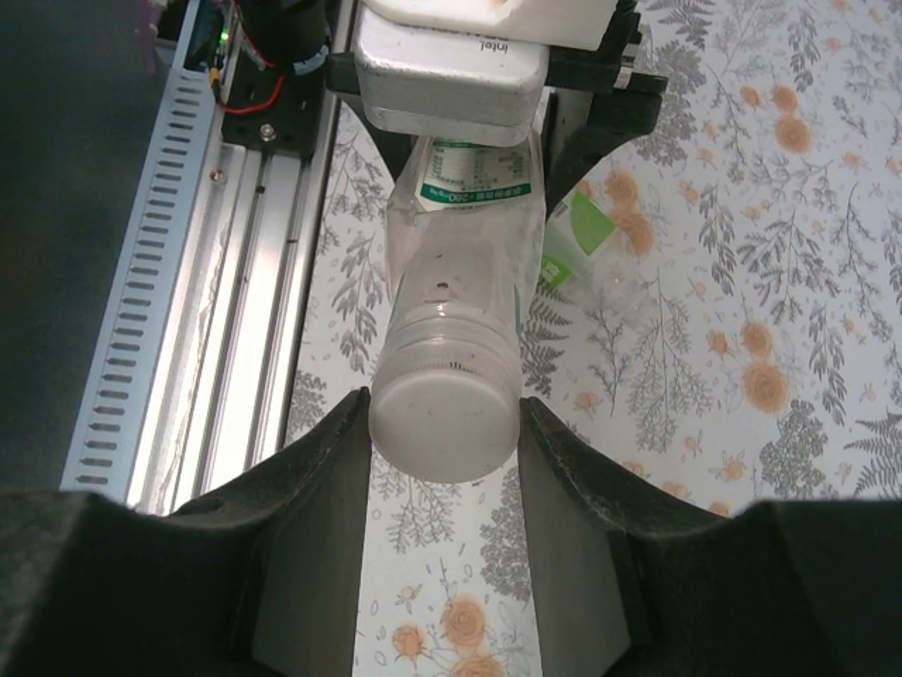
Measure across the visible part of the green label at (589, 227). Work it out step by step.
Real size: about 3.3 cm
Opposite edges: (570, 208), (602, 240)
Apparent size = sqrt((602 - 570)^2 + (240 - 208)^2) = 45 px
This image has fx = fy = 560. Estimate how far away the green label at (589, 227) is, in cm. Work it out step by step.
Distance from the camera = focal length * real size / apparent size = 560 * 3.3 / 45 = 41.1 cm
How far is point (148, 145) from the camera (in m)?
0.42
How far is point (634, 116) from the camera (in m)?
0.17
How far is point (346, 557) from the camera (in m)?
0.11
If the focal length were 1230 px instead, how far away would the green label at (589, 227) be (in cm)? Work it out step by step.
Distance from the camera = focal length * real size / apparent size = 1230 * 3.3 / 45 = 90.2 cm
